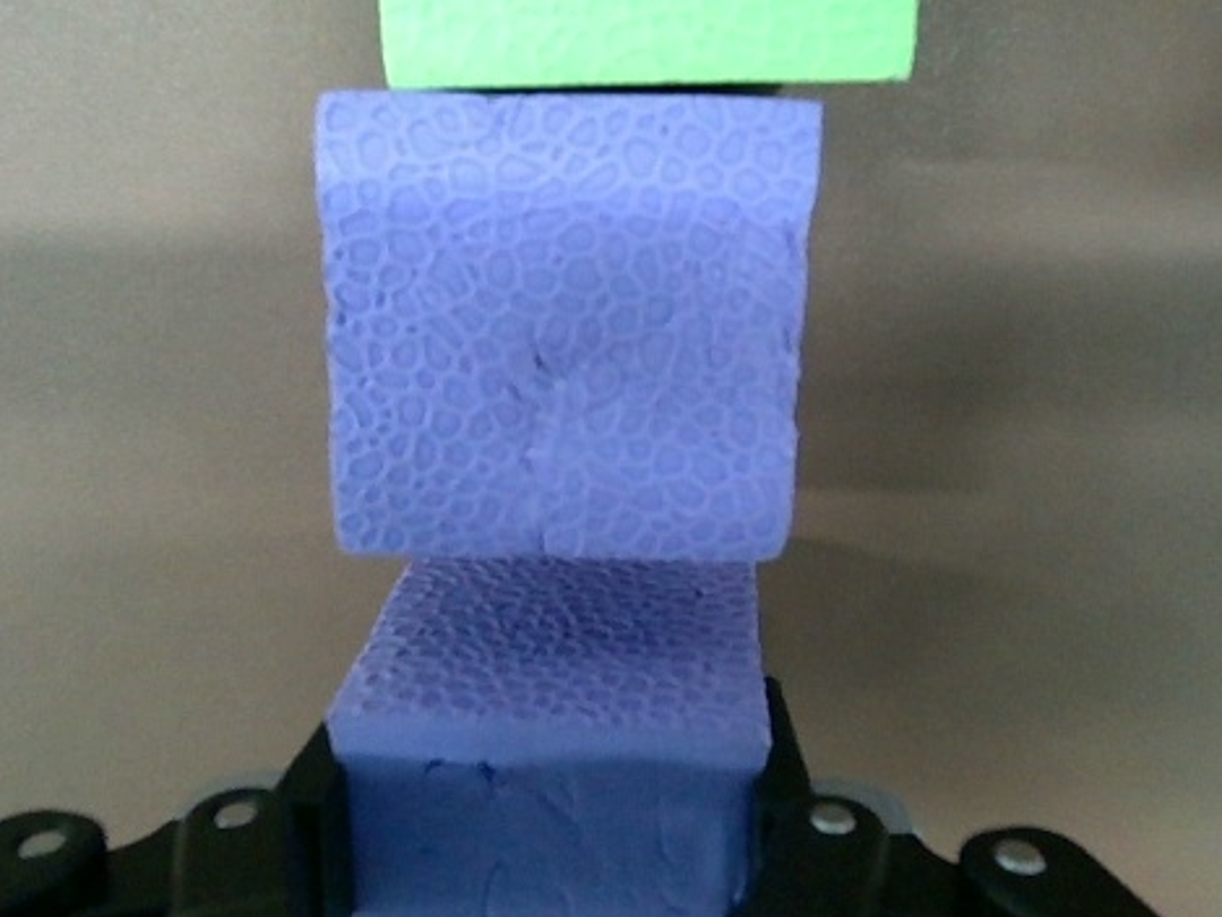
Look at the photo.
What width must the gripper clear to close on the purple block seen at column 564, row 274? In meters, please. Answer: 0.057
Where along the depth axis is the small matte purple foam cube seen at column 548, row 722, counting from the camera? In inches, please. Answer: 4.8
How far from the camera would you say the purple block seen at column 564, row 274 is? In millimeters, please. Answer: 121
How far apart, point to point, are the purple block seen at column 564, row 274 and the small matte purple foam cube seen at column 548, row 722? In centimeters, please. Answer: 5.4
